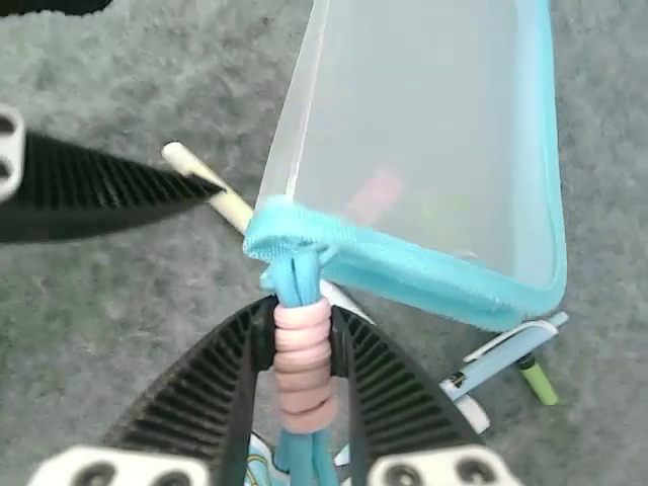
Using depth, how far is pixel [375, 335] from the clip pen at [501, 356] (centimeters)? 15.1 cm
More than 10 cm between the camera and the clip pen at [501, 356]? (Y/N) Y
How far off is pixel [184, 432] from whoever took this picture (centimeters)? 8.5 cm
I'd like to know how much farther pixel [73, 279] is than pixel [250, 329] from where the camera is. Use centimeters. 10.7 cm
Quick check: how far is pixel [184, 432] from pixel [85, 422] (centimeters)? 17.8 cm
